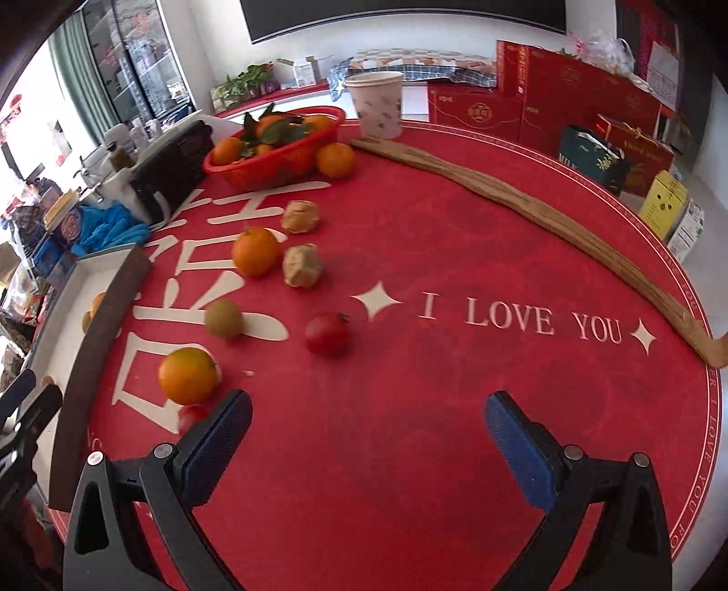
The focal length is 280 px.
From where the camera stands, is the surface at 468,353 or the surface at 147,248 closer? Looks like the surface at 468,353.
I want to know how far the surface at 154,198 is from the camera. Looks like 25.5 cm.
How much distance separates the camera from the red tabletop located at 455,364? I'd estimate 14.0 cm.
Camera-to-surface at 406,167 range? Maybe 25.4 cm.
